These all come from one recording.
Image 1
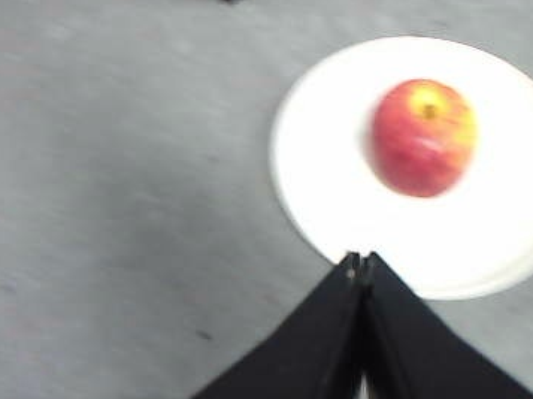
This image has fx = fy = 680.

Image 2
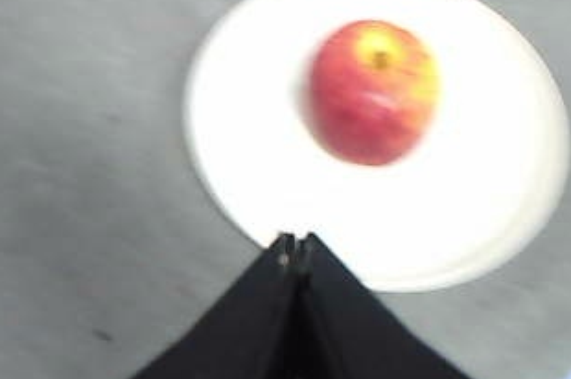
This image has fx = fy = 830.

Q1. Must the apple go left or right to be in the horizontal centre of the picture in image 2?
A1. left

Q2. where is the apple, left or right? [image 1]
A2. right

